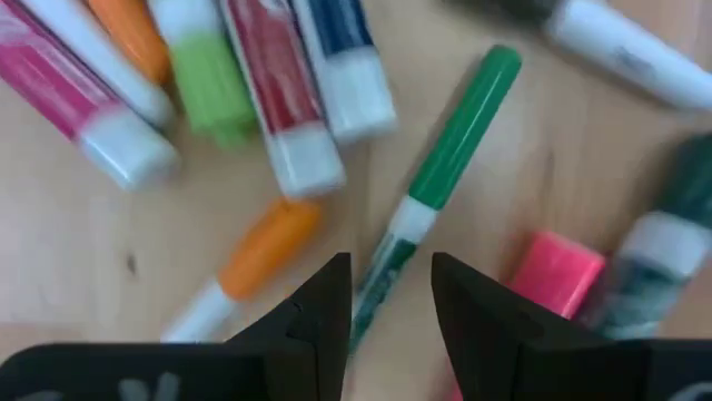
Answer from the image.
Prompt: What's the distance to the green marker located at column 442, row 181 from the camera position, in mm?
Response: Somewhere near 102 mm.

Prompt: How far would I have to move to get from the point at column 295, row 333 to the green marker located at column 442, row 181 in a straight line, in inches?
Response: Roughly 2.4 in.

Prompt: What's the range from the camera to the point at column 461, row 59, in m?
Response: That's 0.103 m.

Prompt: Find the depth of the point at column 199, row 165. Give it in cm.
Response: 11.1 cm or so.

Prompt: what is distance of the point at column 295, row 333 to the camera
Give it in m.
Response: I'd estimate 0.061 m.

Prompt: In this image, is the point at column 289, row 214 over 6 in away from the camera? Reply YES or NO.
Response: NO

